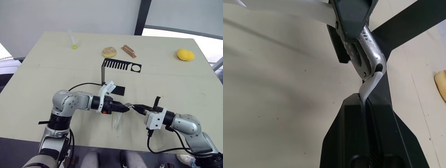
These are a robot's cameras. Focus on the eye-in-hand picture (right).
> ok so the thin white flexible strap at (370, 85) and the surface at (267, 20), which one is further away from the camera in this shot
the surface at (267, 20)
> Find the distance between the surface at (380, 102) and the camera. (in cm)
around 7.6 cm
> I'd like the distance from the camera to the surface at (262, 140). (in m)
around 0.126 m
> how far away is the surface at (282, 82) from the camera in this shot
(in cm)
around 15.3 cm
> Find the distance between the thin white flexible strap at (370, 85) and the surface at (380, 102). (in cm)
around 0.9 cm
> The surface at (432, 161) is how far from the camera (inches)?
around 10.6 in
